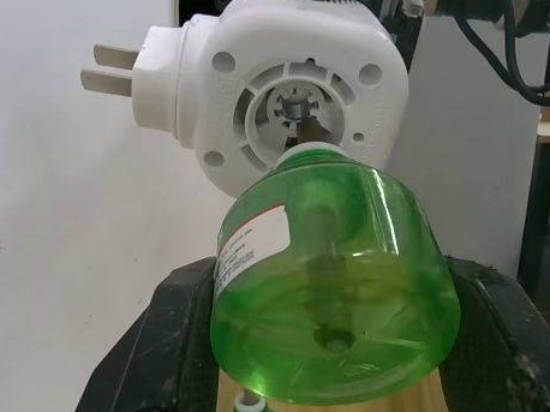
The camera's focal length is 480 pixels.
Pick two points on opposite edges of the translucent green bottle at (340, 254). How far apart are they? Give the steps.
Actual span ≈ 4.4 cm
Edges: (328, 404), (349, 159)
Apparent span = √((349 - 328)² + (404 - 159)²) = 246 px
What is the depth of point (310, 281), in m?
0.070
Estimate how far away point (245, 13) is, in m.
0.114
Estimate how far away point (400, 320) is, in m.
0.074
